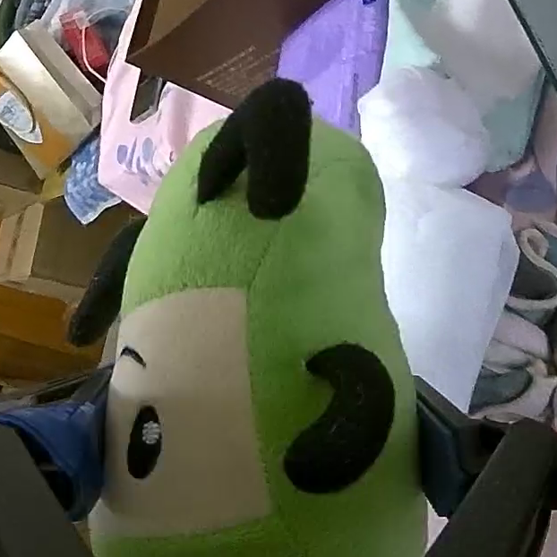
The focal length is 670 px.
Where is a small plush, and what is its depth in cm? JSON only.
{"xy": [261, 422], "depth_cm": 9.3}
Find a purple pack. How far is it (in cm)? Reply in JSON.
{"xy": [331, 54], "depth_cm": 32.1}
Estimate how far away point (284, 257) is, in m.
0.102
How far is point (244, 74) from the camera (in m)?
0.453
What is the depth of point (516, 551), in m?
0.060
